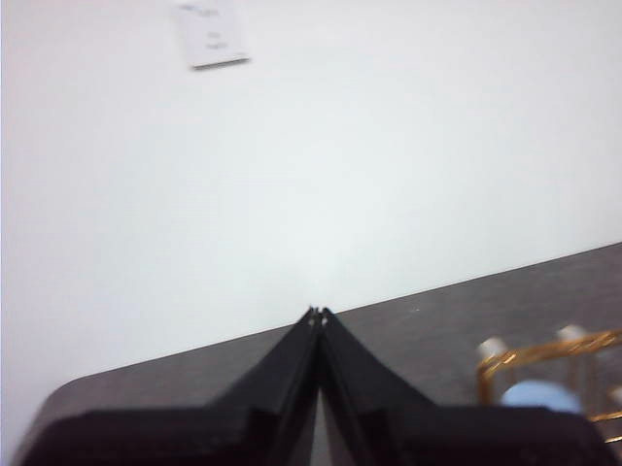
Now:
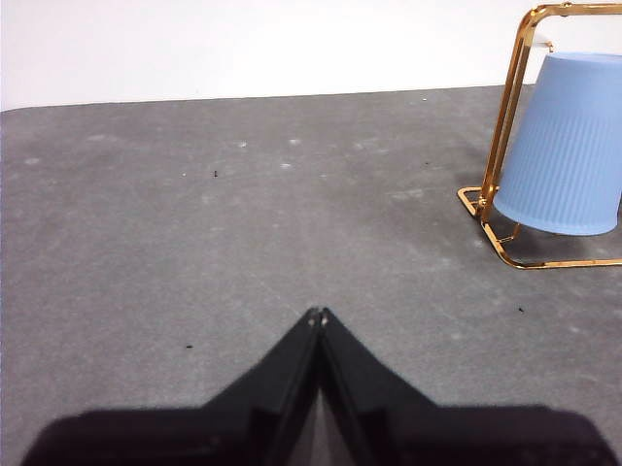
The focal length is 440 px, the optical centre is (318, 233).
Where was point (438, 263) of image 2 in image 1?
out of view
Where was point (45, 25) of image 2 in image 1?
[85, 317]
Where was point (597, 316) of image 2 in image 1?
out of view
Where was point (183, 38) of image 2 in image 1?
[199, 302]
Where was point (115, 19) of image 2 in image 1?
[143, 301]
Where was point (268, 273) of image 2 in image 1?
out of view
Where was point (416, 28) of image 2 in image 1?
[388, 254]
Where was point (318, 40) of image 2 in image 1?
[310, 279]
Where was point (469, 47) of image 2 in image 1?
[435, 257]
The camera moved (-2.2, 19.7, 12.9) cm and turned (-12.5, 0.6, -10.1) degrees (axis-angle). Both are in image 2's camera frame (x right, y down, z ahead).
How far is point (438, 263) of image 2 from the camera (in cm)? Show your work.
Match in image 1: out of view, so can't triangulate
Depth ≈ 34.4 cm
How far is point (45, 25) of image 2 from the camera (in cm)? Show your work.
Match in image 1: (85, 317)
Lens distortion: small
Without the rotation = (85, 317) rotated by (12.5, -0.6, 10.1) degrees = (78, 178)
Shift in y = 178 - 25 = 153 px
Pixels from centre = 178 - 233 = -55 px
Depth = (focal length · move down - pixels from centre · move ahead) / shift = (440 · 19.7 - (-55) · 12.9) / 153 = (8668 - (-709.5)) / 153 = 9377.5 / 153 = 61.3 cm
